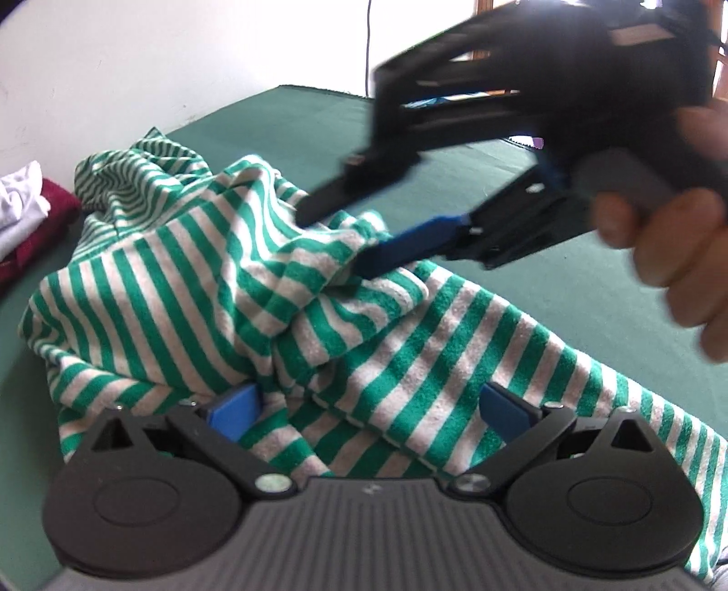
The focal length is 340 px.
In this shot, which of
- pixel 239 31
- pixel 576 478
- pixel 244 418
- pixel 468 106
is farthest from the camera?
pixel 239 31

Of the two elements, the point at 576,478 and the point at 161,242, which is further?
the point at 161,242

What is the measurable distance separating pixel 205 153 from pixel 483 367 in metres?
0.392

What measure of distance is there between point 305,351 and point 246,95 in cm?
60.5

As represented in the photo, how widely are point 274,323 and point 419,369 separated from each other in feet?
0.238

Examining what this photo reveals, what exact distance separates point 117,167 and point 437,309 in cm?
35.0

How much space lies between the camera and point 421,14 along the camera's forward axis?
75.7 centimetres

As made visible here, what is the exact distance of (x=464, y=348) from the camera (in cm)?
16.9

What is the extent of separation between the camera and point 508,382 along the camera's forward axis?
0.156 meters

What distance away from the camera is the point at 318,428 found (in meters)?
0.144

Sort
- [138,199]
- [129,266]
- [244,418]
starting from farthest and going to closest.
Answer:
1. [138,199]
2. [129,266]
3. [244,418]

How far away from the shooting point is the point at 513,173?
1.032ft

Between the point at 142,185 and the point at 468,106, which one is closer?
the point at 468,106

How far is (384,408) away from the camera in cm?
14.3

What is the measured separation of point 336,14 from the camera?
0.567 meters

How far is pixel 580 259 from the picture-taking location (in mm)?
229

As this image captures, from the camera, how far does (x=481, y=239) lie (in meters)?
0.123

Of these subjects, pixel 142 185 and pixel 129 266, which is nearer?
pixel 129 266

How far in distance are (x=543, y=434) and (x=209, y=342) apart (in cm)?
15.3

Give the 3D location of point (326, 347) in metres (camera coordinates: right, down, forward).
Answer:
(-0.022, 0.022, 0.148)

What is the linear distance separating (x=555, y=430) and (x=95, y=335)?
236 millimetres

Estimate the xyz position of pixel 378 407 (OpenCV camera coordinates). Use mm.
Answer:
(1, 48, 143)

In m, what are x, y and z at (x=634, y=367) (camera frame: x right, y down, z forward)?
(0.162, 0.044, 0.165)
